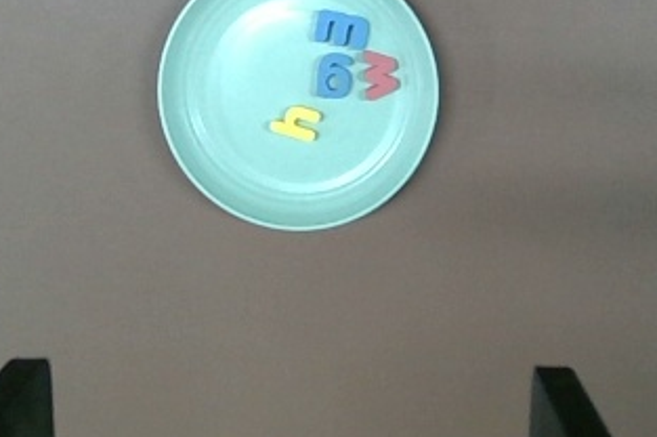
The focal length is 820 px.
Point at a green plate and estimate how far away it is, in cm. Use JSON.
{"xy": [299, 91], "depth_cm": 59.9}
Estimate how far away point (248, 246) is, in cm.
62.0
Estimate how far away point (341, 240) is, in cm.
61.7
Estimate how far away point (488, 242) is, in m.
0.61
